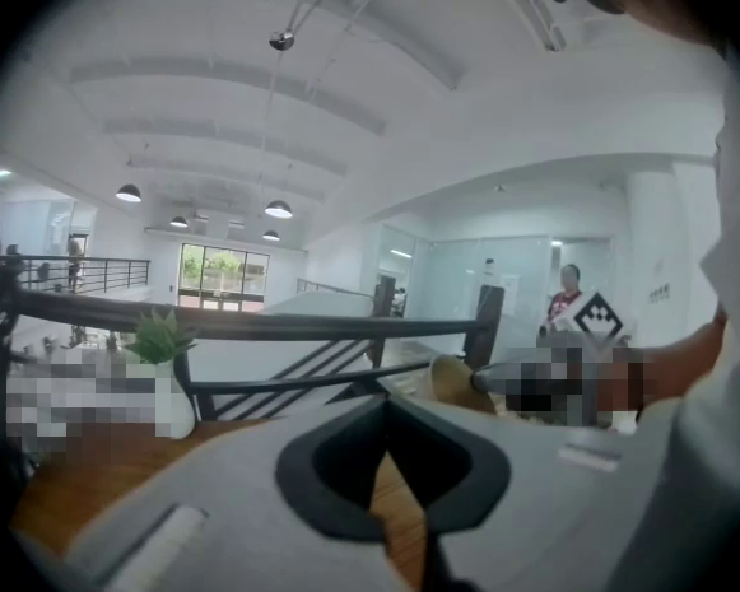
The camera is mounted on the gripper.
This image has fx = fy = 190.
<question>How much farther from the camera is point [488, 196] than point [339, 359]? Give it in feet. Answer in a sentence.</question>
<answer>Depth difference is 2.4 feet.</answer>
<question>whats closer to the camera point [375, 374] or point [505, 251]
Answer in a sentence.</question>
<answer>That's point [375, 374].</answer>
<question>How long would a straight line from point [515, 329] to point [524, 294] be? Give it in feet. Answer in a sentence.</question>
<answer>That's roughly 1.9 feet.</answer>
